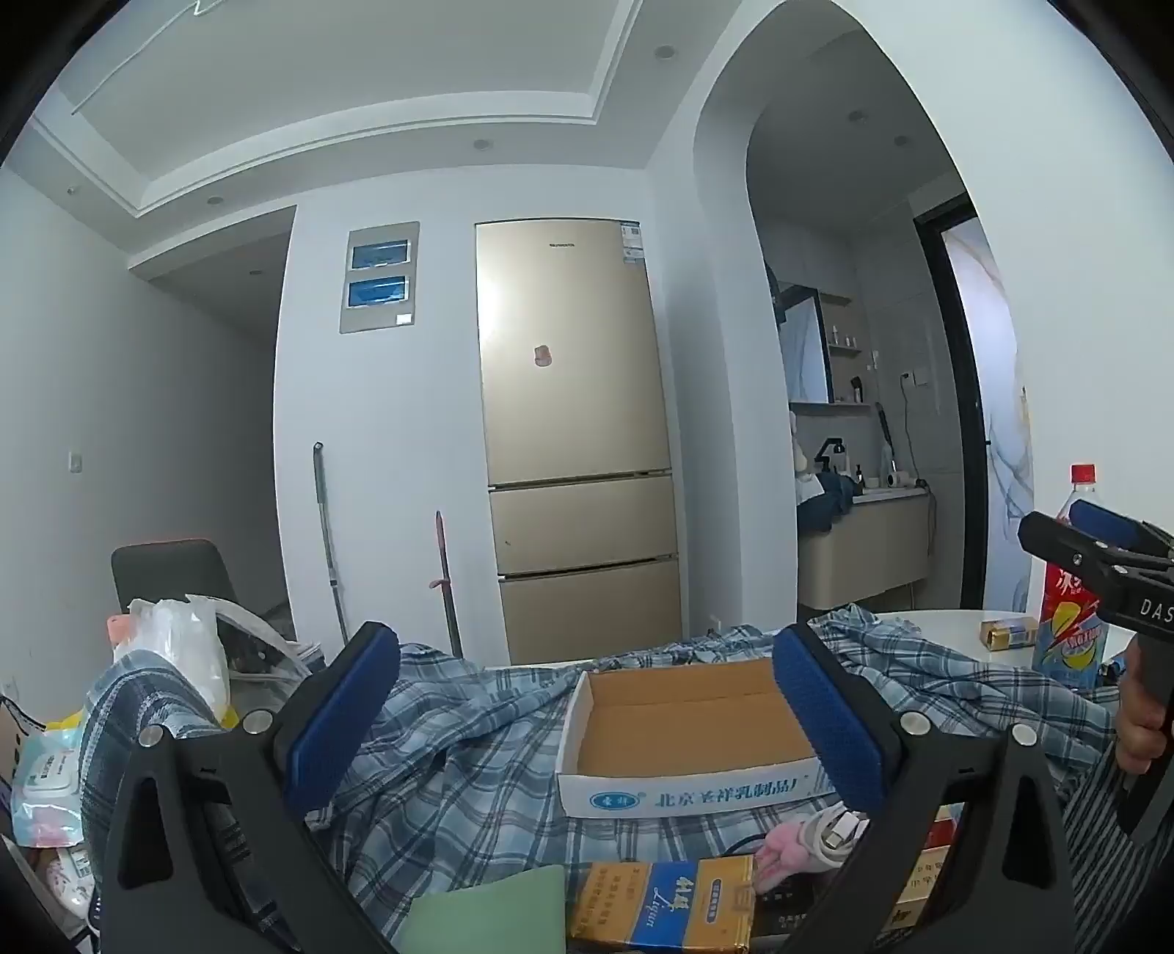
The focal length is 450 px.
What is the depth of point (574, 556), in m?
1.252
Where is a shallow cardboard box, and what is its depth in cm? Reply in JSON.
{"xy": [679, 740], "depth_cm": 34.3}
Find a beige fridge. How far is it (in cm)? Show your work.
Position in the image: (577, 435)
Opposite edges: (486, 445), (666, 429)
Size in the image = √((666 - 486)² + (445 - 429)²) = 181 px
Actual size ≈ 51.3 cm
Distance from the camera = focal length · actual size / size in the image = 450 · 51.3 / 181 = 127.5 cm
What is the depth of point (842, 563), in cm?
148.2
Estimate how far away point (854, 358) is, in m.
2.001
